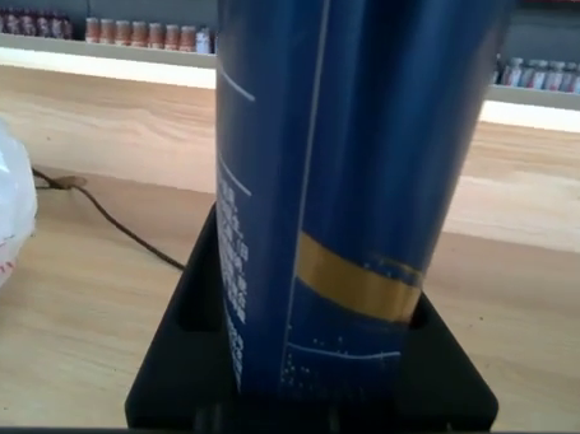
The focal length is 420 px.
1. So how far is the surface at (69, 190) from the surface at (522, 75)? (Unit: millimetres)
~1701 millimetres
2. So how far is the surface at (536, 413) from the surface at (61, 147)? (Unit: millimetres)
~556 millimetres
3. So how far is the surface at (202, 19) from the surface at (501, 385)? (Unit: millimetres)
~1994 millimetres
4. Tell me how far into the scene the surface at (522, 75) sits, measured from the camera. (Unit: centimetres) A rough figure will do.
~164 centimetres
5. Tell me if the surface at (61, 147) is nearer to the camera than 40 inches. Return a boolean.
True
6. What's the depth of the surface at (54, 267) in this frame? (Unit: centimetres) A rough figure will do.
~35 centimetres
